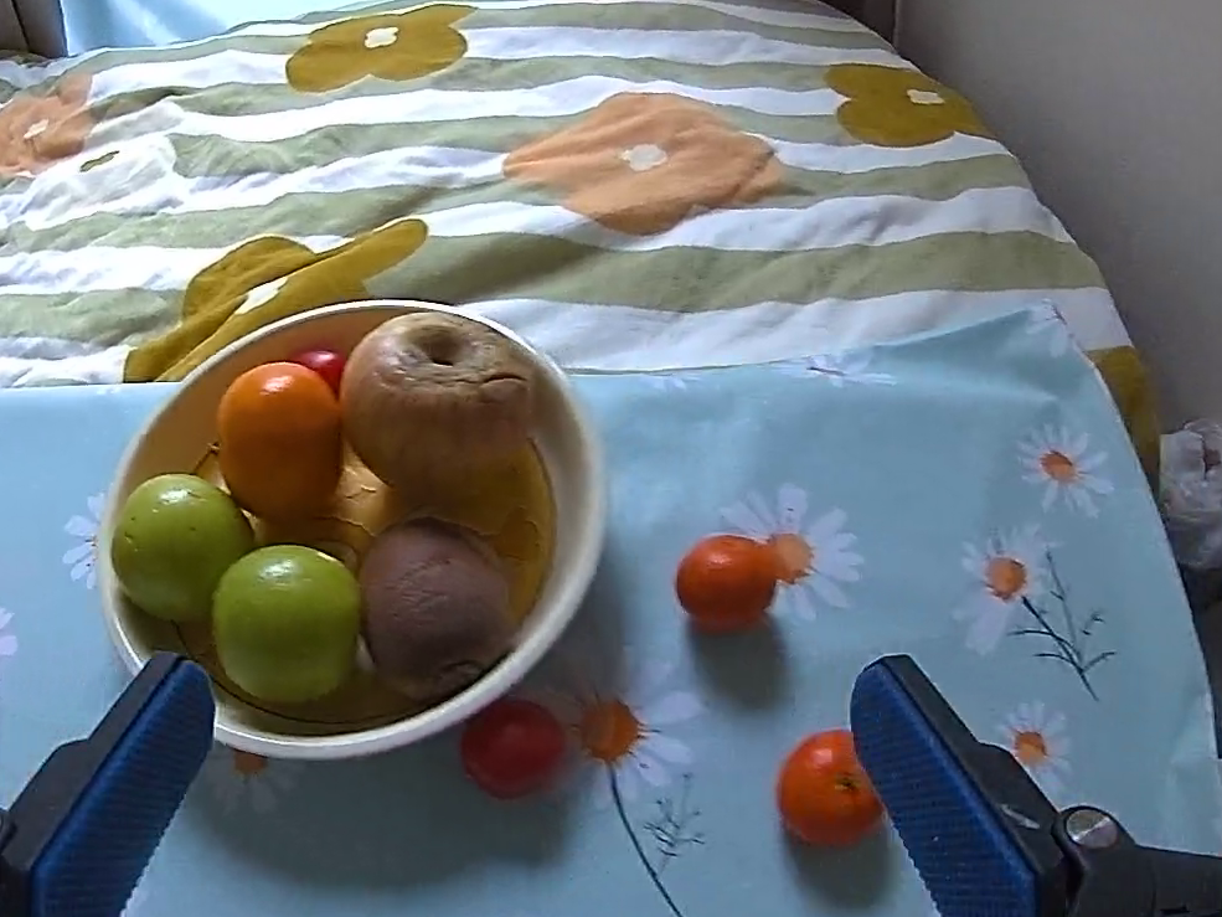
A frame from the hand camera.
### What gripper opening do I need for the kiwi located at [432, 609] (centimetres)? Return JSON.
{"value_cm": 4.9}

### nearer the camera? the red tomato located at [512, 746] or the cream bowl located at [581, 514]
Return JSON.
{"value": "red tomato"}

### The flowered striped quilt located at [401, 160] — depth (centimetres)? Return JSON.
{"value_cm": 78.5}

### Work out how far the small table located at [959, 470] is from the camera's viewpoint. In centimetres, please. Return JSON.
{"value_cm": 29.9}

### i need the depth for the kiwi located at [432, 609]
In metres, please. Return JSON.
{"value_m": 0.233}

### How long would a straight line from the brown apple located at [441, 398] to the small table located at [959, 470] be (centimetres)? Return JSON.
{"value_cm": 22.6}

